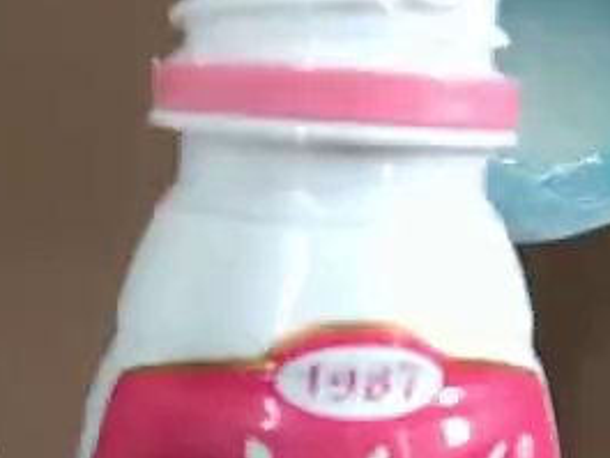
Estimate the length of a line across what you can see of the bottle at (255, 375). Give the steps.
Physical size ≈ 4.4 cm
Endpoints: (97, 375), (542, 375)
Size in pixels = 542 - 97 = 445 px
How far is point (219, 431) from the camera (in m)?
0.078
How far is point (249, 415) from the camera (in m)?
0.078
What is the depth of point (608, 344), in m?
0.228
